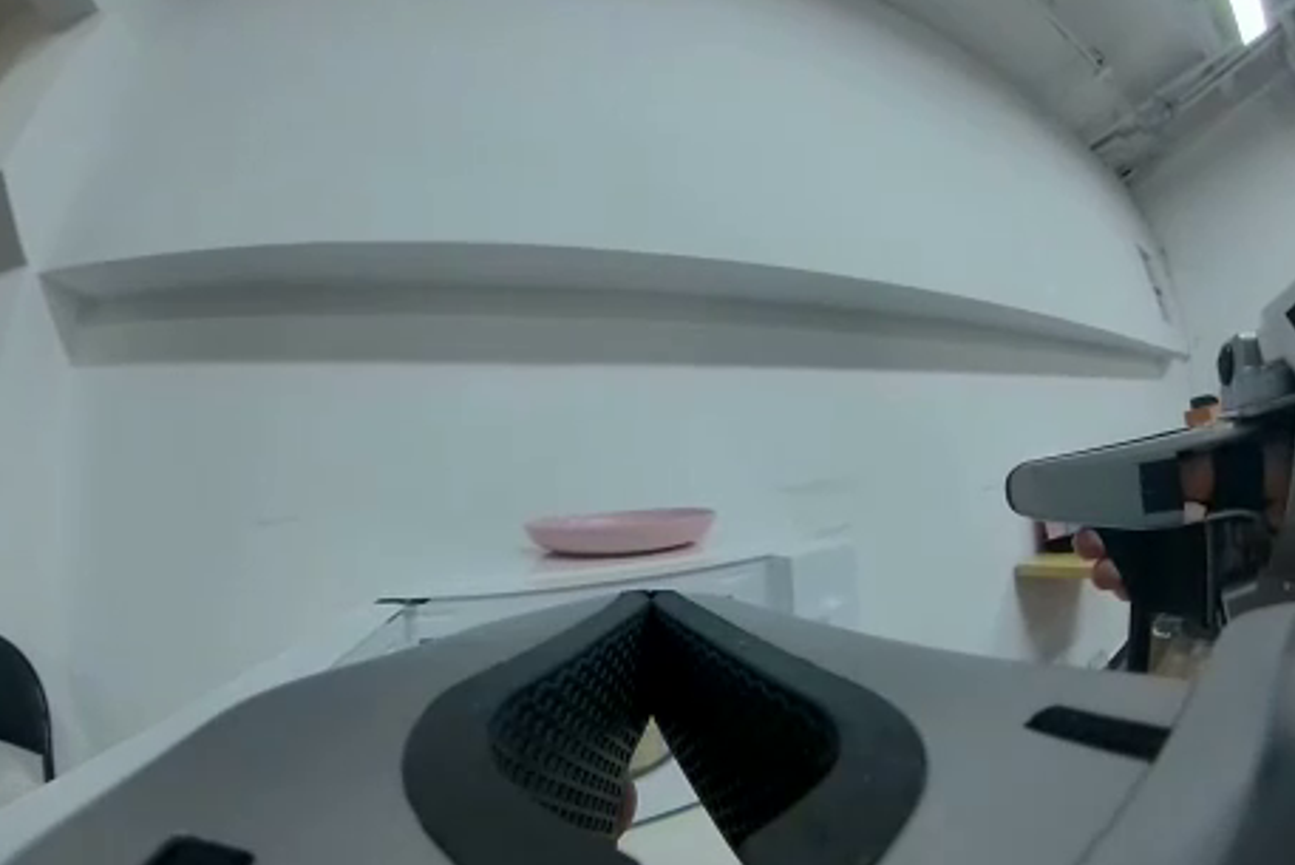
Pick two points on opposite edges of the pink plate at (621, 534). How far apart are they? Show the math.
Actual size ≈ 20.1 cm
Edges: (534, 539), (710, 527)
Size in pixels = sqrt((710 - 534)^2 + (539 - 527)^2) = 176 px
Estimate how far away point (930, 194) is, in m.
1.046
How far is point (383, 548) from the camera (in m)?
0.634
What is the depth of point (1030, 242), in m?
1.193
